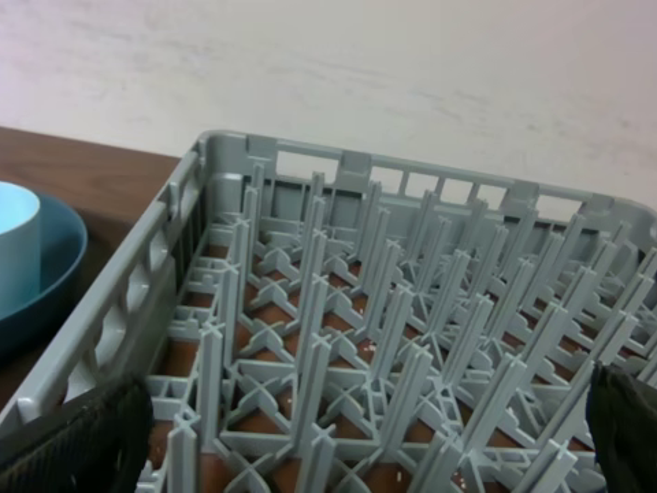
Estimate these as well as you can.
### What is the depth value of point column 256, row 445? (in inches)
Estimated at 10.0in.

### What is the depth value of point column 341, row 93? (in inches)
Estimated at 22.2in.

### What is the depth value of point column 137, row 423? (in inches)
Estimated at 3.7in.

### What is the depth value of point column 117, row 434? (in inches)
Estimated at 3.5in.

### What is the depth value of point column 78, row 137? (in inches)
Estimated at 23.6in.

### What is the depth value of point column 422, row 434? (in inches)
Estimated at 11.1in.

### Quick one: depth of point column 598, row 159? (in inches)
I'd estimate 23.4in.

